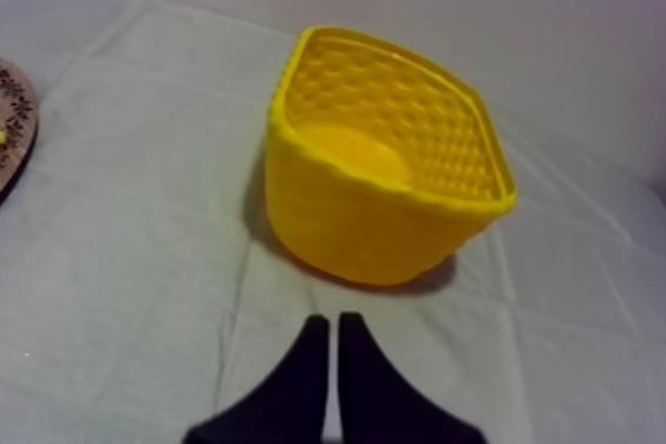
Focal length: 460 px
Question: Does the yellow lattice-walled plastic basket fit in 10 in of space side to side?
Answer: yes

